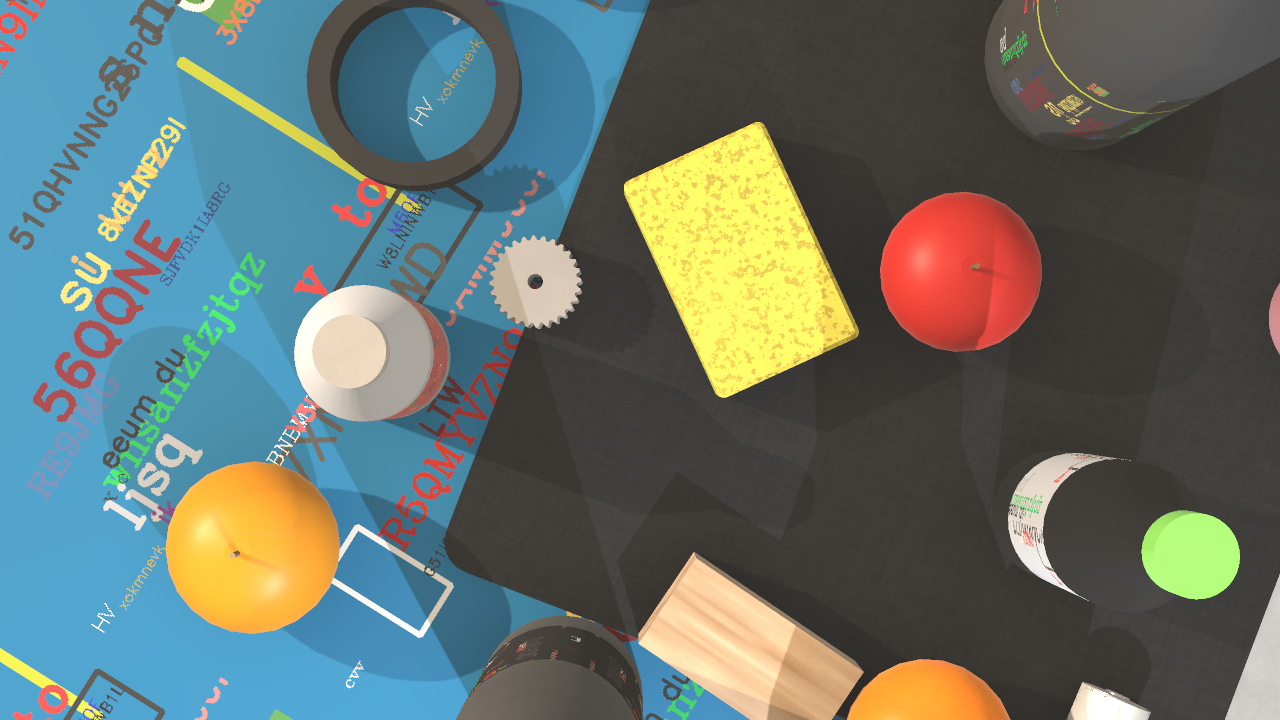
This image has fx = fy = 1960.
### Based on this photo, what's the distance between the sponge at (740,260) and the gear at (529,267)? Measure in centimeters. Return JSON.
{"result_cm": 9.6}

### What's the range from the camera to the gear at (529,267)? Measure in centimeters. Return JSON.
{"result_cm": 89.3}

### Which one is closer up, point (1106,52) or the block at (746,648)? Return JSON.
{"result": "point (1106,52)"}

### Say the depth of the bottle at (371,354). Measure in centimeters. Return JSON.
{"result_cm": 79.3}

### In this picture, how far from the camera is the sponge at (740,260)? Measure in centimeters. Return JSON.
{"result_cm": 88.2}

